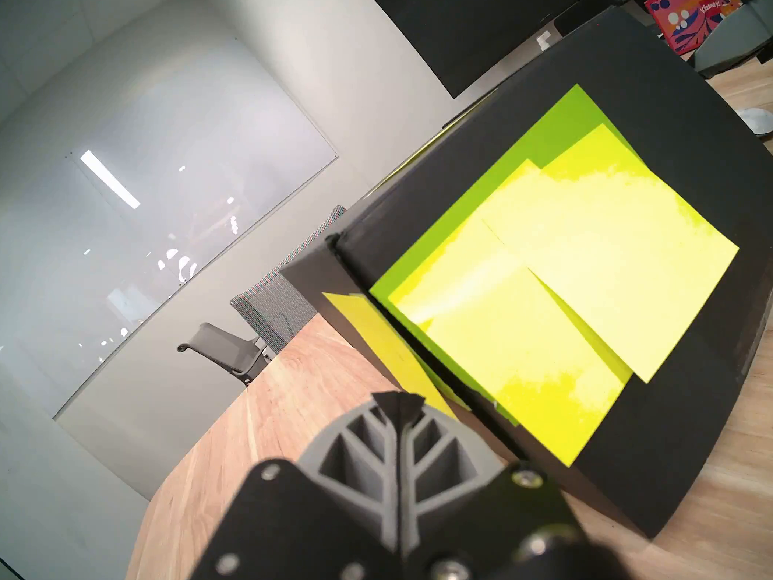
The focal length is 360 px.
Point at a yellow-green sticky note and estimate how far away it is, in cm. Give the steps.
Pixel: (626, 252)
Edge pixels: (542, 170), (694, 317)
Size in pixels = √((694 - 542)² + (317 - 170)²) = 211 px
Real size ≈ 7.4 cm
Distance = focal length × real size / size in pixels = 360 × 7.4 / 211 = 12.6 cm
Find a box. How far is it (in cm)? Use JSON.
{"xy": [652, 442], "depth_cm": 11.2}
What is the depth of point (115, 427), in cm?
213.7
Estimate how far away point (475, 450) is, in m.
0.087
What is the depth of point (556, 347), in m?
0.110
